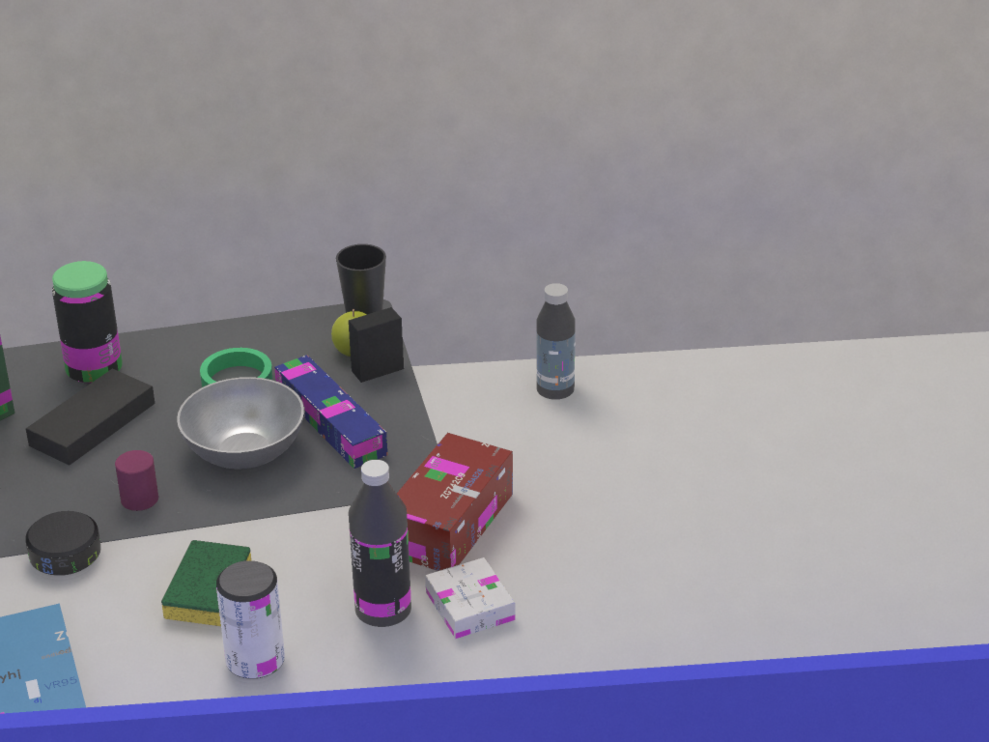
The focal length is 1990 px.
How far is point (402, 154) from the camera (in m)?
2.903
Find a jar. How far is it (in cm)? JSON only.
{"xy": [86, 321], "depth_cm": 259.7}
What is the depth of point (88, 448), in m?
2.536
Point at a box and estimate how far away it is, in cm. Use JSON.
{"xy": [455, 499], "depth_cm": 234.6}
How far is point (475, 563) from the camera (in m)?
2.314
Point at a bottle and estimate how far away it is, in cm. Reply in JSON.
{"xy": [380, 550], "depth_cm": 220.3}
